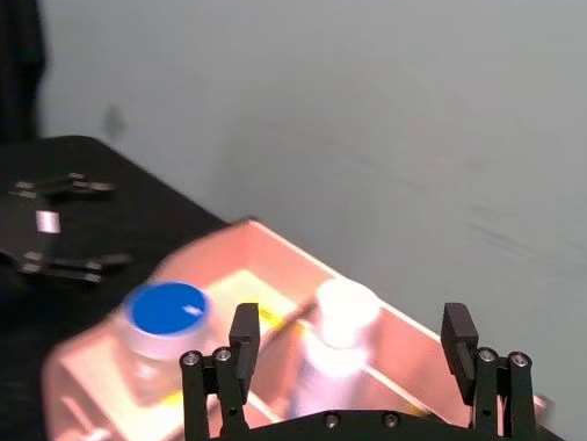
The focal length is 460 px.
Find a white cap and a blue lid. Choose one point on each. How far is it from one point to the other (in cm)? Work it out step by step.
White cap: pixel (349, 305), depth: about 26.3 cm
Blue lid: pixel (172, 306), depth: about 29.9 cm
Gap in the image plane: about 11.5 cm
Depth gap = 29.9 - 26.3 = 3.6 cm
Distance = sqrt(gap in the image plane^2 + depth gap^2) = sqrt(11.5^2 + 3.6^2) = 12.1 cm
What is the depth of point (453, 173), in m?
0.454
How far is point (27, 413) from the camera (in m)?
0.357
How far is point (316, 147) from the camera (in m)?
0.547
